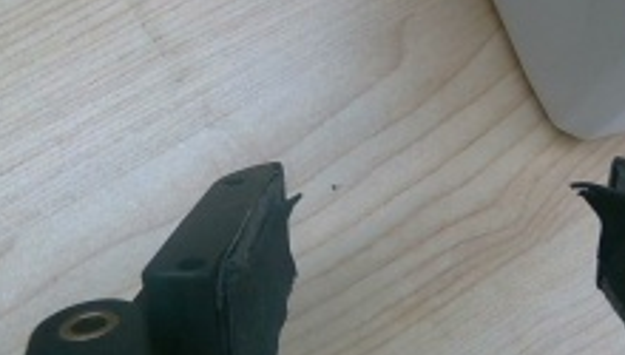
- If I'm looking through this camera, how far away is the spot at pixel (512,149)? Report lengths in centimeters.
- The camera is 20.3 centimeters from the spot at pixel (512,149).
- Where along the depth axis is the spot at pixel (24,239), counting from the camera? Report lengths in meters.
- Approximately 0.198 meters.
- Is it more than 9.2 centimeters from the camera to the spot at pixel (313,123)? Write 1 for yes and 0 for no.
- 1
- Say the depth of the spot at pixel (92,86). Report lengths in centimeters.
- About 21.2 centimeters from the camera.
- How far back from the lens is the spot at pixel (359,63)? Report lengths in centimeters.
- The camera is 21.4 centimeters from the spot at pixel (359,63).
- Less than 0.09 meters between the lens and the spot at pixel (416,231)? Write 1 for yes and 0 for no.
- 0
